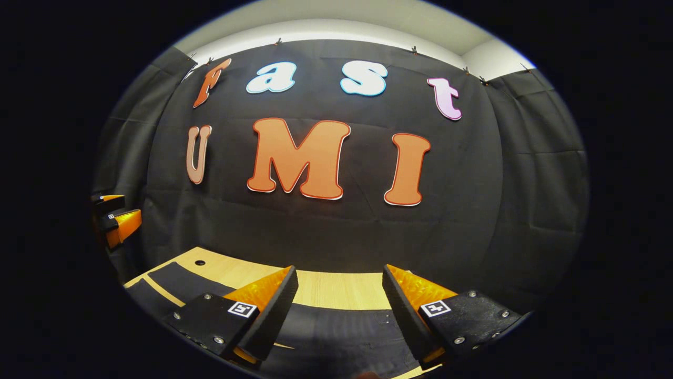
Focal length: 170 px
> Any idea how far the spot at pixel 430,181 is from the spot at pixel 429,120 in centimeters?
28.7
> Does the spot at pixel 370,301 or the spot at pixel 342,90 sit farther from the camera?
spot at pixel 342,90
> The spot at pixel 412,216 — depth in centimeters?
61.3
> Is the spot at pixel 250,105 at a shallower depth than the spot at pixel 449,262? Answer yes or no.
yes
